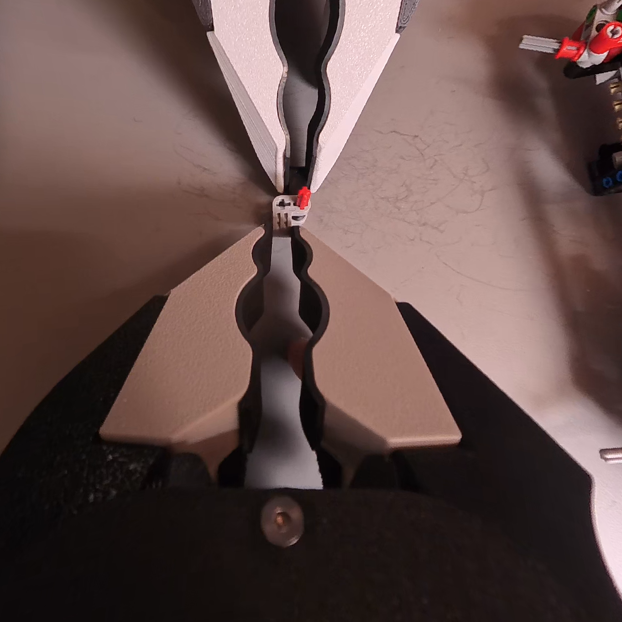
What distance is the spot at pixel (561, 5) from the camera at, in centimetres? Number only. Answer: 18.5
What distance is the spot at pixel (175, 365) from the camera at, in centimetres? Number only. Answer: 7.7
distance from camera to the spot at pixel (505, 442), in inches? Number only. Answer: 2.7
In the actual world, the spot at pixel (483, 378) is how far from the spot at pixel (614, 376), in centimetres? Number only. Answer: 13.5
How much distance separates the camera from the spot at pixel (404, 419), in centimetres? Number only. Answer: 7.1
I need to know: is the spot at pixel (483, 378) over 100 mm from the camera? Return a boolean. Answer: False
